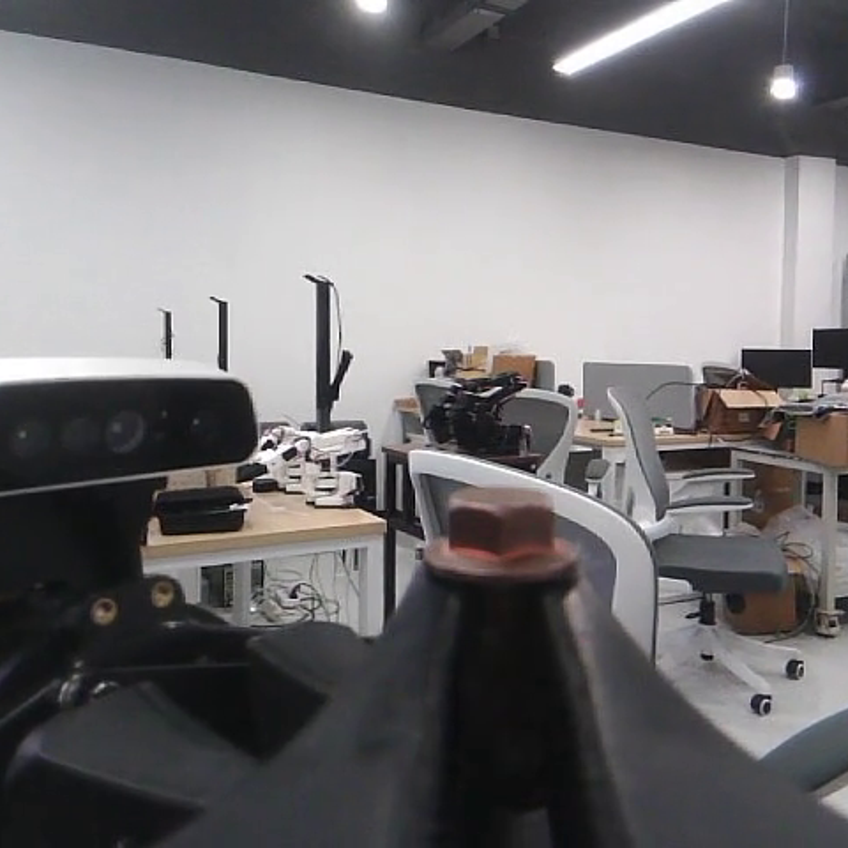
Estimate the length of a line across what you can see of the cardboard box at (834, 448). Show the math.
Actual size ≈ 20.9 cm
Edge pixels: (834, 414), (834, 467)
Size in the image = 467 - 414 = 53 px
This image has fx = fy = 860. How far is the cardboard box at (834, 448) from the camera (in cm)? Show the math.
Depth = focal length · actual size / size in the image = 860 · 20.9 / 53 = 339.1 cm
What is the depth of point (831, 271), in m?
6.81
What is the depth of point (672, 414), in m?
4.10
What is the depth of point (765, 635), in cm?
336.7
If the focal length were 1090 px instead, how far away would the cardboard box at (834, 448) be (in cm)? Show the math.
Depth = focal length · actual size / size in the image = 1090 · 20.9 / 53 = 429.8 cm
